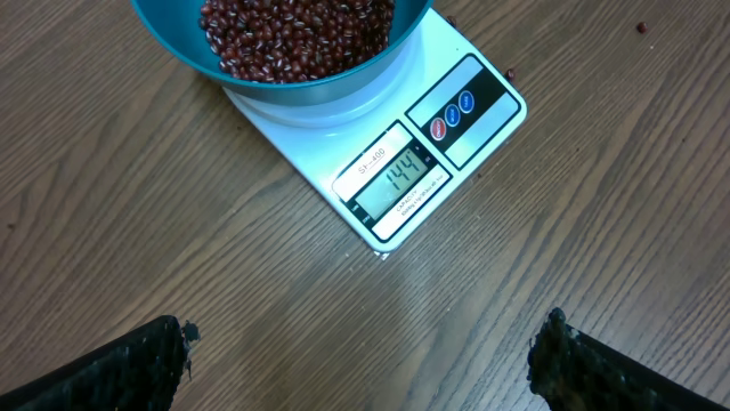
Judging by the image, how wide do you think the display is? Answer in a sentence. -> The physical width of the display comes out to 20 millimeters.
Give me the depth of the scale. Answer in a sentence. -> In camera coordinates, the scale has a depth of 255 millimeters.
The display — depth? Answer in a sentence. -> From the look of it, the display is 254 millimeters from the camera.
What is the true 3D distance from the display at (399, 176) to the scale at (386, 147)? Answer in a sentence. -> Measured point to point, the display at (399, 176) and the scale at (386, 147) are 22 millimeters apart.
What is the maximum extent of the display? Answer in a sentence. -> Measured along its longest side, the display is about 52 millimeters.
